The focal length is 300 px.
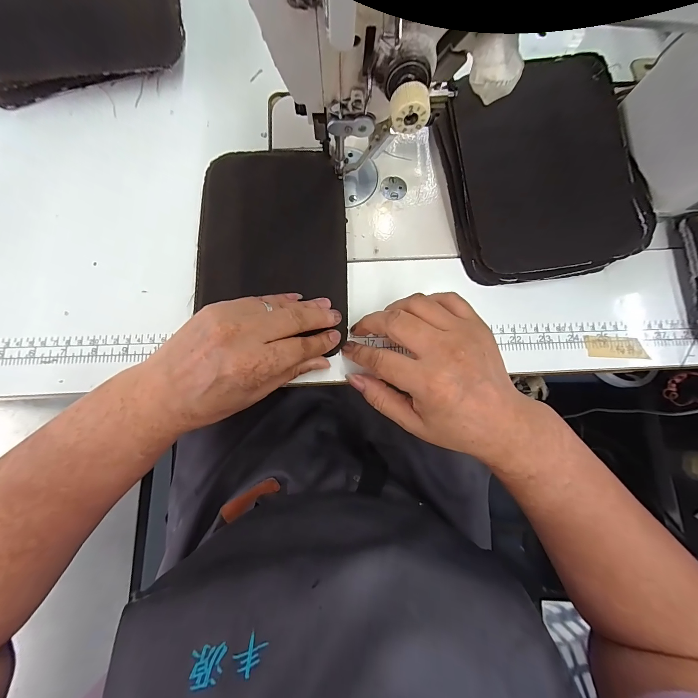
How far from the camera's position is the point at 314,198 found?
0.27 meters

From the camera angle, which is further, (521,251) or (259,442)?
(259,442)

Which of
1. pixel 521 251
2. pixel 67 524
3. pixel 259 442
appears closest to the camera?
pixel 67 524

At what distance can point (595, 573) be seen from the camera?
0.21 meters

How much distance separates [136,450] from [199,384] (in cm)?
6.0

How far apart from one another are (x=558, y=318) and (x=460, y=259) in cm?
9.8

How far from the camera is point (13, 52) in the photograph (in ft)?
0.90

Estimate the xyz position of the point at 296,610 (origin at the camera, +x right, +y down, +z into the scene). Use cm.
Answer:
(-3.1, 15.5, 18.0)

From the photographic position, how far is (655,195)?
262 millimetres

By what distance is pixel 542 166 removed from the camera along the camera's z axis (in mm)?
270

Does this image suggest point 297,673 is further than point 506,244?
No

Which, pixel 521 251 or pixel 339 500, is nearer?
pixel 521 251

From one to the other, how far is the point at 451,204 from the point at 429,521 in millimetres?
301

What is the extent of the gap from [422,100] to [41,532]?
0.32 m

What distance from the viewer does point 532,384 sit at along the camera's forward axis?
1.381ft

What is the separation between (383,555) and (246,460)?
245mm

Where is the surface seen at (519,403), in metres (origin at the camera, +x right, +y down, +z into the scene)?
(0.121, 0.039, 0.216)

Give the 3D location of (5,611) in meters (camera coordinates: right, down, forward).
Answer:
(-0.204, 0.156, 0.180)

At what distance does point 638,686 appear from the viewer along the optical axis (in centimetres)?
19.2

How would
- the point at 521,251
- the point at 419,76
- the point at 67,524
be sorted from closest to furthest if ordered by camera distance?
the point at 419,76, the point at 67,524, the point at 521,251

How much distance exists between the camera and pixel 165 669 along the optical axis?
155mm

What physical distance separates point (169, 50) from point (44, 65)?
0.12 m

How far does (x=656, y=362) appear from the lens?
255mm
